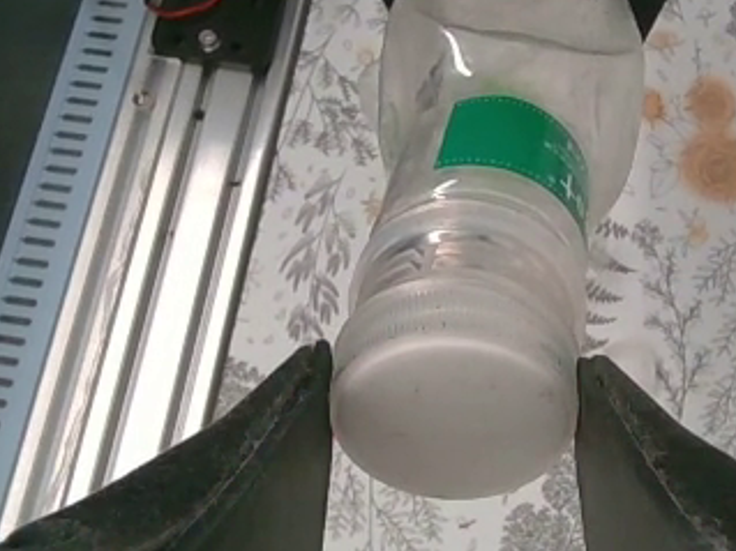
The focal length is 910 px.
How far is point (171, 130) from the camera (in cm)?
52.2
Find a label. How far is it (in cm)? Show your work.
Position in the image: (494, 132)
Opposite edges: (450, 120), (587, 181)
Span in pixels = √((587 − 450)² + (181 − 120)²) = 150 px
True span ≈ 3.0 cm
Distance = focal length × true span / span in pixels = 910 × 3.0 / 150 = 18.2 cm
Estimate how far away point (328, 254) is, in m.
0.502
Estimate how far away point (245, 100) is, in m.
0.531
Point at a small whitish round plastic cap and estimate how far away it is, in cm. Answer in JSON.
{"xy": [453, 374], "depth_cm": 13.6}
